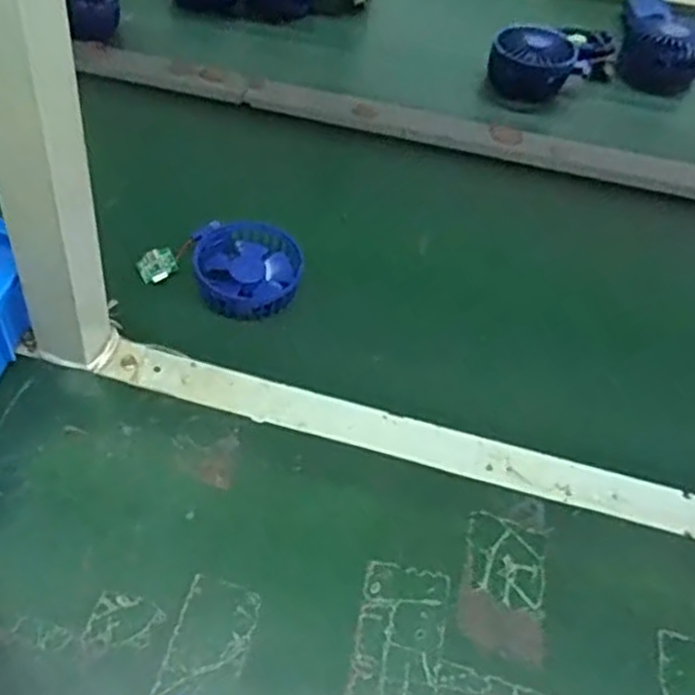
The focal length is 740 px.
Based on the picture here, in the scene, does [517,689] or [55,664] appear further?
[517,689]

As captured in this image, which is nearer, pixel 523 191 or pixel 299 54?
pixel 523 191

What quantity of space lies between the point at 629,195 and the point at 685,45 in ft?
0.77

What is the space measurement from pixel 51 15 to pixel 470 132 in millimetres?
497

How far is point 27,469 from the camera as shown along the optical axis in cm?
45.9

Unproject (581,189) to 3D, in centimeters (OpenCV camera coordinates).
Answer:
(21.6, -14.6, 76.0)

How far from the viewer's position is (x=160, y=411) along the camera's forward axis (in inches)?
19.82

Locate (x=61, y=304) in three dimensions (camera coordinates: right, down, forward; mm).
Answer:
(-188, -28, 465)

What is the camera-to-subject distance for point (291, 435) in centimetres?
50.9

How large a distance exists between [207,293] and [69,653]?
30.3 cm

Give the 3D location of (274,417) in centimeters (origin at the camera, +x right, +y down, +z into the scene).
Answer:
(-5.3, 5.1, 52.1)

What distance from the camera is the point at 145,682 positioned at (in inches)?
15.30

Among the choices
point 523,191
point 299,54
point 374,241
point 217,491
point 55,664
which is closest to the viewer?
point 55,664

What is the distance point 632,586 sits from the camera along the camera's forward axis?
472 mm

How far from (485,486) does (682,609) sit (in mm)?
134

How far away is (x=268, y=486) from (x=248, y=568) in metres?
0.06

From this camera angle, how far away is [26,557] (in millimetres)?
425

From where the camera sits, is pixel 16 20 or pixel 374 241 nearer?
pixel 16 20

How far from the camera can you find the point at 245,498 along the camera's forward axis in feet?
1.54

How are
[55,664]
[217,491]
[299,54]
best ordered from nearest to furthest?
[55,664]
[217,491]
[299,54]

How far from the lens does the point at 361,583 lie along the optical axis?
0.45 metres

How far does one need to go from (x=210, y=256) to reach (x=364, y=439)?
8.43 inches

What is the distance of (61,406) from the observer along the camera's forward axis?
0.49 metres
